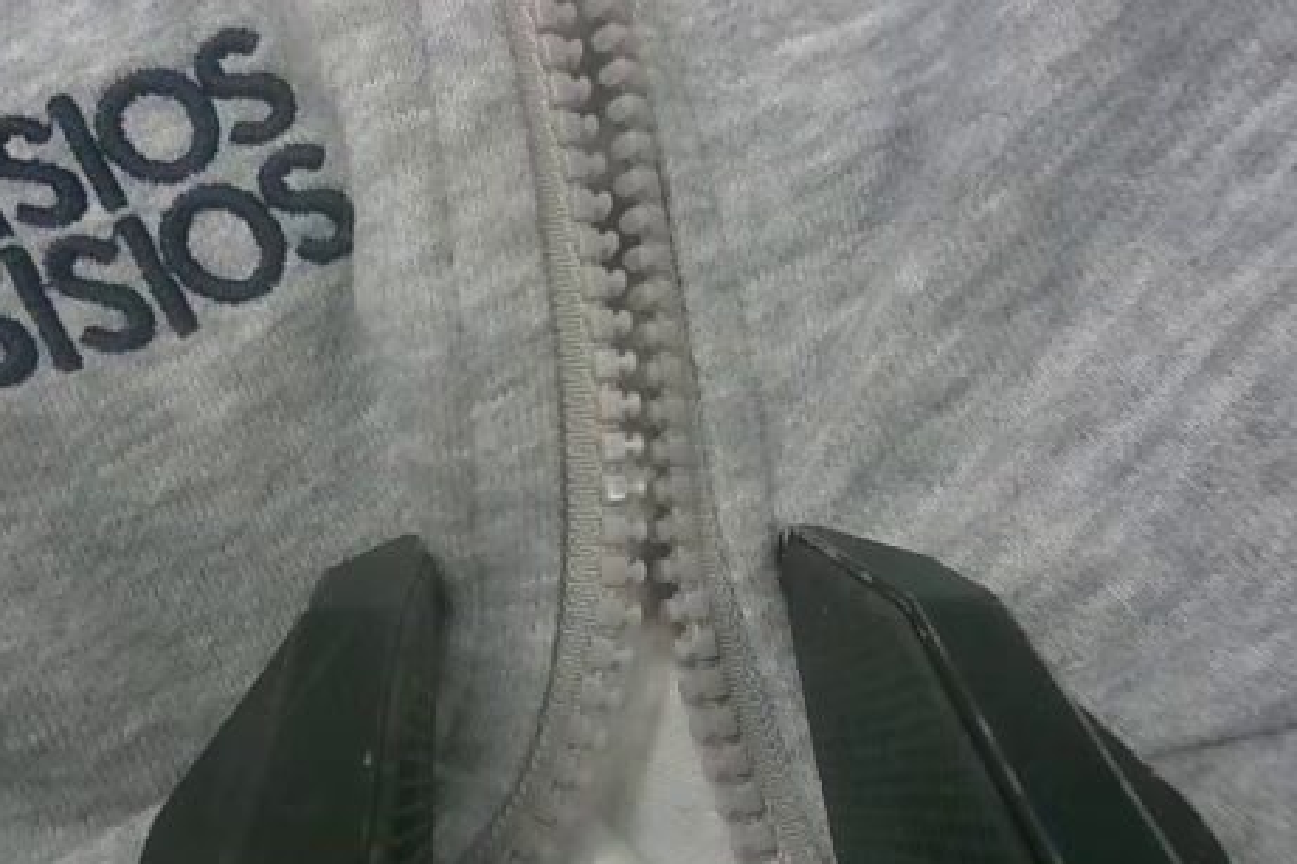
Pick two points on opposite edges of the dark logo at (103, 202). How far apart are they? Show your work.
Physical size ≈ 2.5 cm
Opposite edges: (72, 97), (147, 345)
Apparent size = √((147 - 72)² + (345 - 97)²) = 259 px
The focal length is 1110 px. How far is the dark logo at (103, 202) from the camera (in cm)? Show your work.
Depth = focal length × physical size / apparent size = 1110 × 2.5 / 259 = 10.7 cm
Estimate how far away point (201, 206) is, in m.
0.103
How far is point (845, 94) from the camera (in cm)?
10.9
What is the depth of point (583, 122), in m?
0.106
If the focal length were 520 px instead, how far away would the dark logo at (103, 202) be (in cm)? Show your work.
Depth = focal length × physical size / apparent size = 520 × 2.5 / 259 = 5.0 cm
